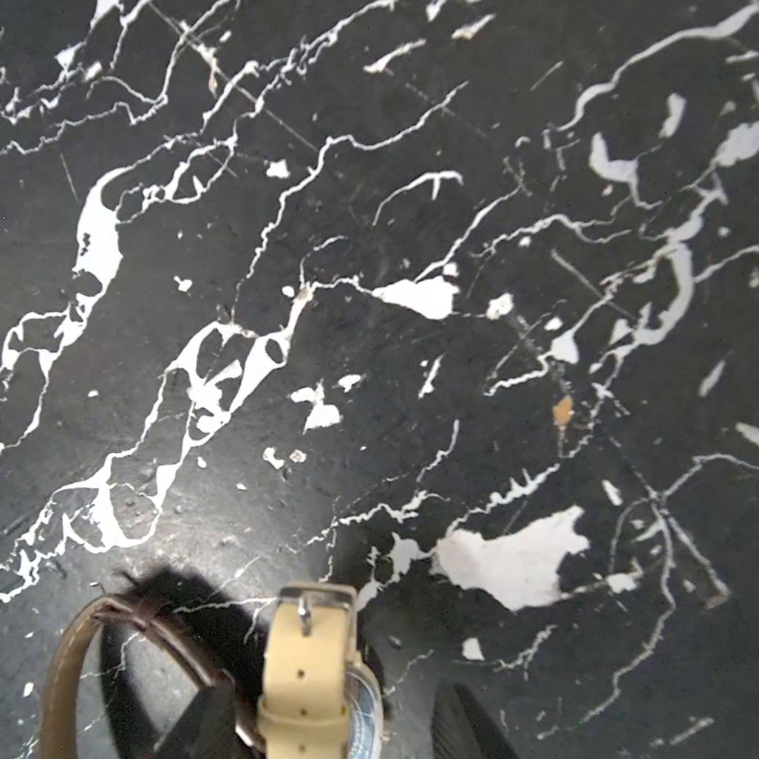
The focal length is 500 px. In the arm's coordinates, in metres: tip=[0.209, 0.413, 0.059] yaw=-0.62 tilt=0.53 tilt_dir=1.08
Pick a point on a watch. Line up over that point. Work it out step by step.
Watch: pixel (307, 745)
Where the gripper would land: (342, 708)
Error right in the image ≈ -0.007 m
Error up in the image ≈ -0.005 m
Image right, in the arm's axes = (cos(yaw), sin(yaw)) = (cos(-0.62), sin(-0.62)) = (0.814, -0.581)
Image up, in the arm's axes = (-sin(yaw), cos(yaw)) = (0.581, 0.814)
Move = error right · image right + error up · image up = -0.007 · (0.814, -0.581) + (-0.005) · (0.581, 0.814) = (-0.009, 0.000) m
Goal = tip + move = (0.209, 0.413) + (-0.009, 0.000) = (0.200, 0.413) m
Length of the move = √((-0.009)² + 0.000²) = 0.009 m
Lined up already (within 0.02 m)? 0.009 < 0.02, so yes
